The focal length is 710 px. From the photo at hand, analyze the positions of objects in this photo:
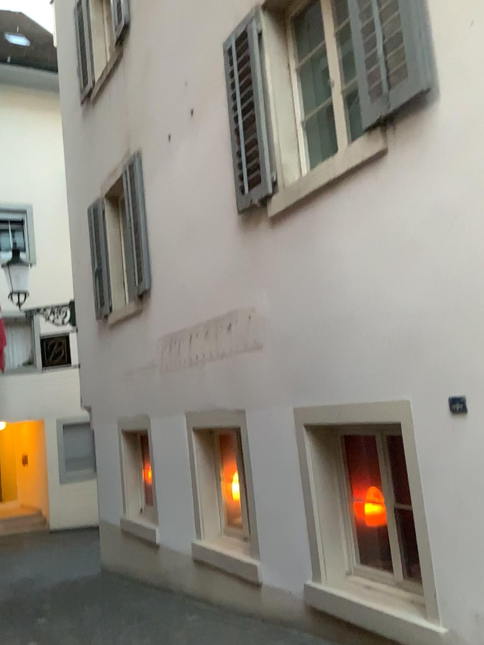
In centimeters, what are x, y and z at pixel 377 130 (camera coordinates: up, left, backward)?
(107, -76, -398)

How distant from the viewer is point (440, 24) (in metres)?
3.53

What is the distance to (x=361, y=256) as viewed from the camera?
417 cm

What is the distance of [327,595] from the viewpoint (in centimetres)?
457

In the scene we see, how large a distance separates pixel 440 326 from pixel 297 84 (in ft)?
7.14

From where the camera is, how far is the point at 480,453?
3414 mm

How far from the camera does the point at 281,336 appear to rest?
4.93 m

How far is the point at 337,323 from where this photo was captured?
4.41m

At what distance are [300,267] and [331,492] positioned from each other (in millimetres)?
1525

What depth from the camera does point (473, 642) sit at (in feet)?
11.5

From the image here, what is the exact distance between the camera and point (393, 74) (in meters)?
3.76

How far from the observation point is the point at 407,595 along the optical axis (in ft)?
13.4

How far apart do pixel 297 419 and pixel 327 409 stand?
0.36 m

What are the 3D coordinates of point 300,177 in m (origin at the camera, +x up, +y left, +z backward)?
(0.97, -0.39, -4.73)

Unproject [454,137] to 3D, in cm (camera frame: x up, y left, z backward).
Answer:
(90, -103, -347)
